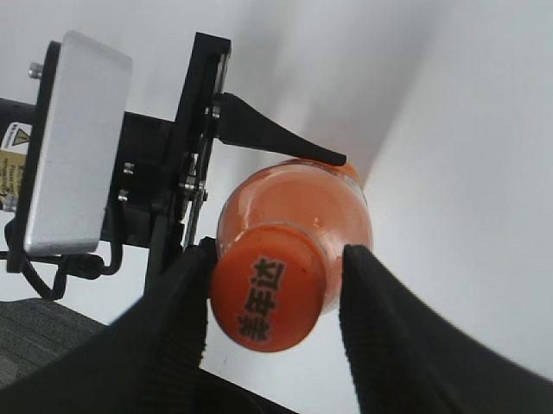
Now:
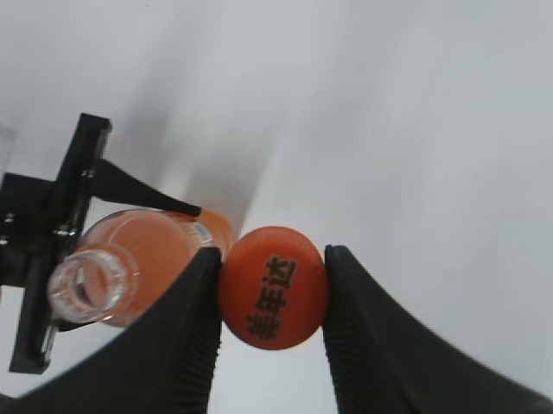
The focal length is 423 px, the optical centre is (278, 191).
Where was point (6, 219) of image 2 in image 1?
[124, 170]
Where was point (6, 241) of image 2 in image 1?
[125, 198]
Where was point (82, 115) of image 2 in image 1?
[198, 34]
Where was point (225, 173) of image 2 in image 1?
[351, 105]
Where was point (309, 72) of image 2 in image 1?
out of view
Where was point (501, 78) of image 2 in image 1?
out of view
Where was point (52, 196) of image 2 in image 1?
[173, 140]
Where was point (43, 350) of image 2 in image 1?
hidden
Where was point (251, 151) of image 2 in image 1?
[384, 76]
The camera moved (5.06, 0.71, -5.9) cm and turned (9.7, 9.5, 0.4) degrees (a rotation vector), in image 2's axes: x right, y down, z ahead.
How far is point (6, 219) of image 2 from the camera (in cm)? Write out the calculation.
In image 1: (124, 170)
Lens distortion: small
Corrected for the turn = (124, 170) rotated by (-9.7, -9.5, -0.4) degrees = (37, 245)
Shift in x = 37 - 6 = 31 px
Pixels from centre = 37 - 278 = -241 px
Depth = (focal length · move right - pixels from centre · move ahead) / shift = (423 · 5.06 - (-241) · (-5.9)) / 31 = (2140.38 - 1421.9) / 31 = 718.48 / 31 = 23.2 cm
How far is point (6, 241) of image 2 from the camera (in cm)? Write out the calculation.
In image 1: (125, 198)
Lens distortion: small
Corrected for the turn = (125, 198) rotated by (-9.7, -9.5, -0.4) degrees = (36, 276)
Shift in y = 276 - 241 = 35 px
Pixels from centre = 276 - 191 = 85 px
Depth = (focal length · move down - pixels from centre · move ahead) / shift = (423 · 0.71 - 85 · (-5.9)) / 35 = (300.33 - (-501.5)) / 35 = 801.83 / 35 = 22.9 cm
